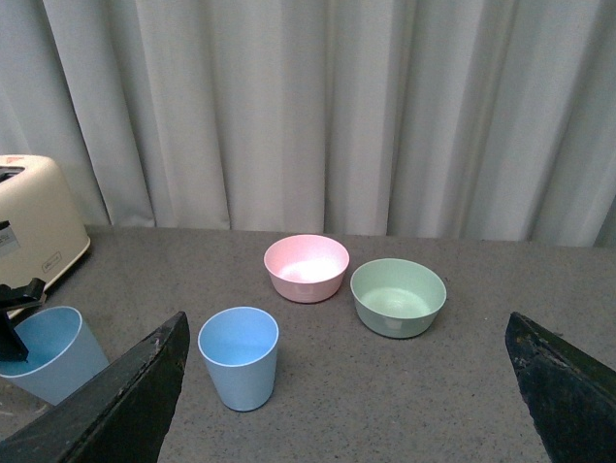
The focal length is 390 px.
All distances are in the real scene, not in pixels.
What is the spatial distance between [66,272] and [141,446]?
61.8 cm

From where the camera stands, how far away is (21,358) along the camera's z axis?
0.36 metres

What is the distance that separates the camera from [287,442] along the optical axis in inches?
14.03

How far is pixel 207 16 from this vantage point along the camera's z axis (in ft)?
1.77

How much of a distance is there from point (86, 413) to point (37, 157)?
625 millimetres

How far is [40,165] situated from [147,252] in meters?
0.20

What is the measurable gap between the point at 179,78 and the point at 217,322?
14.34 inches

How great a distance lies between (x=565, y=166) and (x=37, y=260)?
81.8 cm

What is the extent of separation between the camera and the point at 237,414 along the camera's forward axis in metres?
0.38

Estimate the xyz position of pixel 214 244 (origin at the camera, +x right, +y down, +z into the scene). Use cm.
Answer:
(-15.8, 2.2, 65.7)

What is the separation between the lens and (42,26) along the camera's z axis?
54.2cm

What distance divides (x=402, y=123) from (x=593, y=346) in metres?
0.40

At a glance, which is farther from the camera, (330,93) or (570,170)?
(570,170)

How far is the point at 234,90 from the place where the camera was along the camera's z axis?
589 mm

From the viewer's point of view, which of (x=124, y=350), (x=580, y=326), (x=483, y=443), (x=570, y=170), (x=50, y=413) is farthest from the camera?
(x=570, y=170)

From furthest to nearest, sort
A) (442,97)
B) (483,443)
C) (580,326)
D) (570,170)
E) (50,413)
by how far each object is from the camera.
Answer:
1. (570,170)
2. (442,97)
3. (580,326)
4. (483,443)
5. (50,413)

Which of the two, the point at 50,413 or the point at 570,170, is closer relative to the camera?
the point at 50,413

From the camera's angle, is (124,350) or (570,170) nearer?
(124,350)

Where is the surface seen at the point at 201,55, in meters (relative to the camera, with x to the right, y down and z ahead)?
(-0.152, -0.250, 0.550)

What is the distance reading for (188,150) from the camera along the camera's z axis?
0.62 meters

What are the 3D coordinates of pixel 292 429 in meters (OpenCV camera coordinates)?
(-0.015, 0.190, 0.367)

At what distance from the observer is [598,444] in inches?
2.81

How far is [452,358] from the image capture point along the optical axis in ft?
1.45
